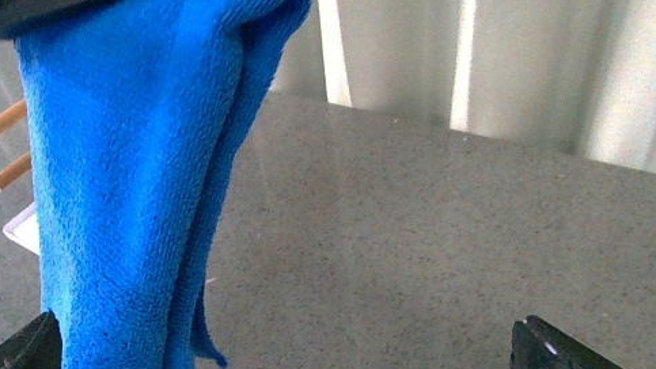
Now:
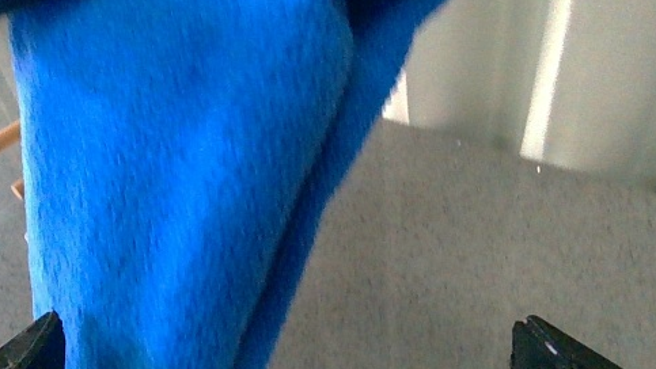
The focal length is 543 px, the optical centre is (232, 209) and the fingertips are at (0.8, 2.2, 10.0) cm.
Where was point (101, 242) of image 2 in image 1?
[96, 183]
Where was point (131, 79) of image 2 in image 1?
[109, 79]
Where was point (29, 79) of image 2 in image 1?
[37, 79]
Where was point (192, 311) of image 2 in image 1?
[157, 217]
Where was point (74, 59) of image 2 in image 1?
[69, 66]
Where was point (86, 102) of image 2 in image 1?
[79, 94]
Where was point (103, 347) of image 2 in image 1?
[102, 248]
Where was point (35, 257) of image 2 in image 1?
[46, 200]
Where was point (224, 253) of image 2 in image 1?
[174, 182]
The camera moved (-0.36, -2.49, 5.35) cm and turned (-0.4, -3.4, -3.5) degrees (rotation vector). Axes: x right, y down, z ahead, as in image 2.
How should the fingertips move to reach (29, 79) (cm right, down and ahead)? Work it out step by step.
Match in image 1: (37, 79)
Lens distortion: small
With the camera's turn undone = (37, 79) rotated by (0.4, 3.4, 3.5) degrees = (81, 67)
Disparity in x = 81 − 29 = 52 px
Pixels from centre = 81 − 232 = -151 px
Depth = (focal length × move right − pixels from centre × move ahead) / disparity = (543 × (-0.36) − (-151) × 5.35) / 52 = (-195.48 − (-807.85)) / 52 = 612.37 / 52 = 11.8 cm
Right of the camera = (x − centre x) × depth / focal length = (29 − 232) × 11.8 / 543 = -4.4 cm
Down from the camera = (y − centre y) × depth / focal length = (79 − 209) × 11.8 / 543 = -2.8 cm
Offset = (right, down, depth) − fingertips = (-4.4, -2.8, 11.8) − (0.8, 2.2, 10.0) = (-5.2, -5.0, 1.8) cm
Would closing now pinch that exact spot? no
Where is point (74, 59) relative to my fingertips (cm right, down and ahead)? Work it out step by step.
Match in image 1: (69, 66)
Lens distortion: small
With the camera's turn undone = (69, 66) rotated by (0.4, 3.4, 3.5) degrees = (112, 56)
Disparity in x = 112 − 74 = 38 px
Pixels from centre = 112 − 232 = -120 px
Depth = (focal length × move right − pixels from centre × move ahead) / disparity = (543 × (-0.36) − (-120) × 5.35) / 38 = (-195.48 − (-642)) / 38 = 446.52 / 38 = 11.8 cm
Right of the camera = (x − centre x) × depth / focal length = (74 − 232) × 11.8 / 543 = -3.4 cm
Down from the camera = (y − centre y) × depth / focal length = (59 − 209) × 11.8 / 543 = -3.3 cm
Offset = (right, down, depth) − fingertips = (-3.4, -3.3, 11.8) − (0.8, 2.2, 10.0) = (-4.2, -5.5, 1.8) cm
Would closing now pinch that exact spot? no
